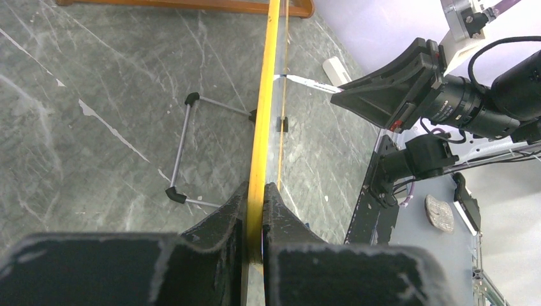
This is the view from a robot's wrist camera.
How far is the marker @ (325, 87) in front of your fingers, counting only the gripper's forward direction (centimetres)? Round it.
Around 22 centimetres forward.
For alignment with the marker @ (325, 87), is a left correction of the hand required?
no
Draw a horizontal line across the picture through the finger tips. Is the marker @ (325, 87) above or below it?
In the picture, the marker @ (325, 87) is above the finger tips.
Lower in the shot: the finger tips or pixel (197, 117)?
In the shot, the finger tips appear lower than pixel (197, 117).
